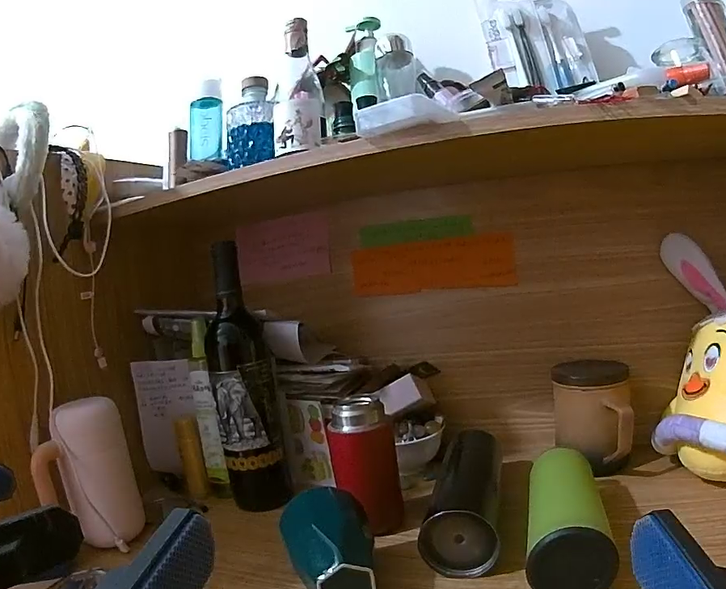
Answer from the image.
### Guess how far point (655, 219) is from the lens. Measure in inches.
About 20.1 inches.

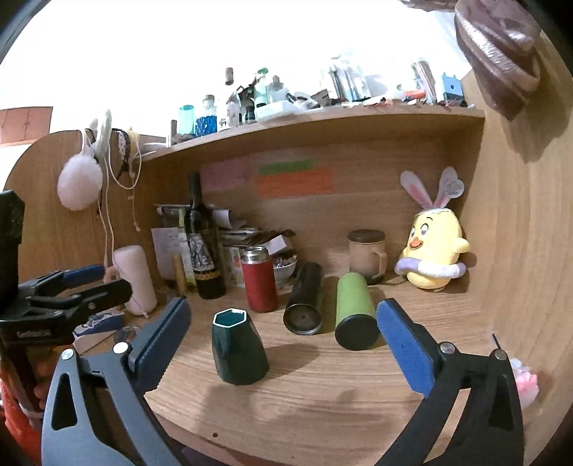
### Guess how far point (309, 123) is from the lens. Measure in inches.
About 13.4 inches.

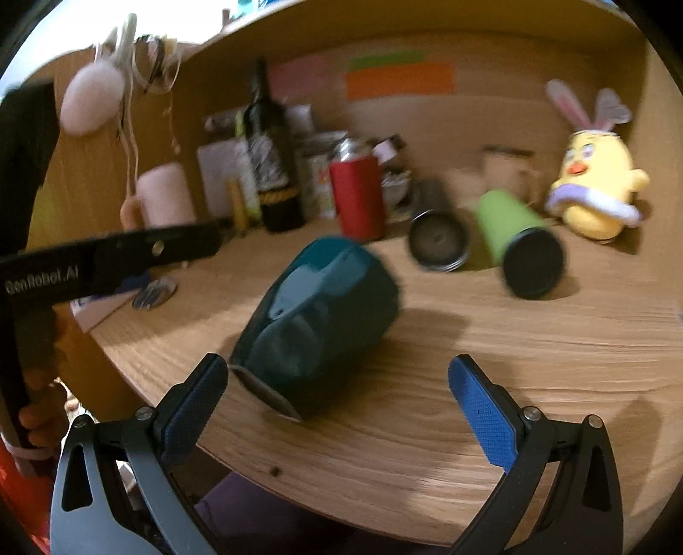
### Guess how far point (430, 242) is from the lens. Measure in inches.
About 9.5 inches.

